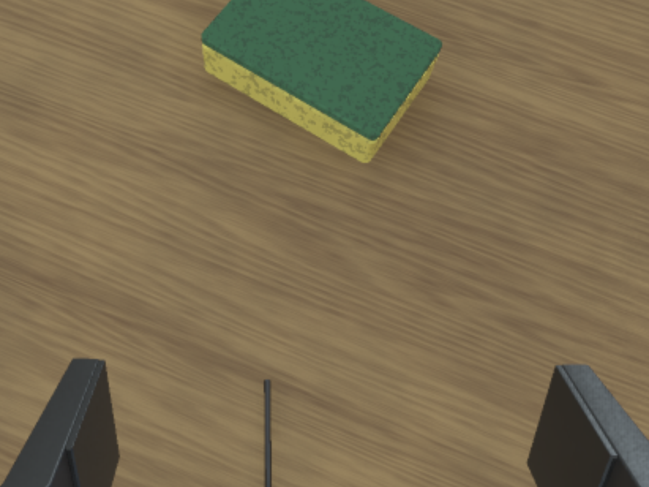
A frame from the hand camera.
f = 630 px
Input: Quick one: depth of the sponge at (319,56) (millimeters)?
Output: Close to 326 mm.
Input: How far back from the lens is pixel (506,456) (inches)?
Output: The camera is 11.4 in from pixel (506,456).
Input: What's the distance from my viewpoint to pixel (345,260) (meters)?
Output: I'd say 0.317 m.
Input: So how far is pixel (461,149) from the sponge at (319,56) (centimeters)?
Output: Around 9.0 cm, point to point.
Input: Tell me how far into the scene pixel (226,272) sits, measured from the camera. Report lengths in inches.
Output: 12.1 in from the camera.
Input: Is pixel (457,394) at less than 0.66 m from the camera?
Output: yes
